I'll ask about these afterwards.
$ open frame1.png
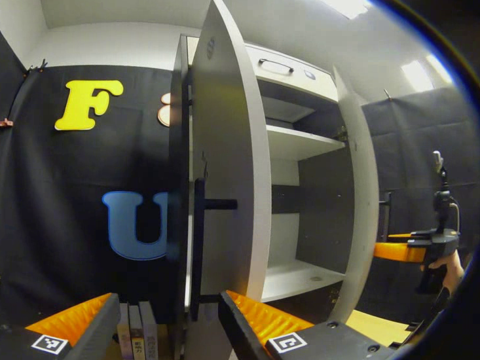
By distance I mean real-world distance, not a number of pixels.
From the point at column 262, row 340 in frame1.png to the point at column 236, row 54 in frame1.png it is 0.254 m.
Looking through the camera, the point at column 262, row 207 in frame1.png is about 0.158 m away.
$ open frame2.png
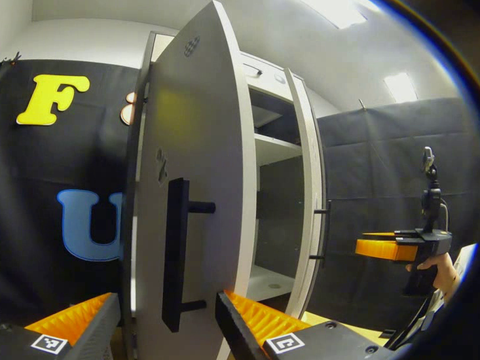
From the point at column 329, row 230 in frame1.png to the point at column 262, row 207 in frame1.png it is 0.620 m.
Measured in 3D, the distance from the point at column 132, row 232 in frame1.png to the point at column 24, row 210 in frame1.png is 0.446 m.
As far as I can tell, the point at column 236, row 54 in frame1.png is 0.180 m from the camera.
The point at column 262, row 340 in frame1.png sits 0.077 m from the camera.
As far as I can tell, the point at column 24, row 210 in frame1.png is 0.443 m from the camera.
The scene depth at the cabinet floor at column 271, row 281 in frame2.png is 0.591 m.
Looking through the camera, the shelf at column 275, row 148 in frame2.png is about 0.635 m away.
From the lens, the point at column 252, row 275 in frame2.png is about 0.648 m away.
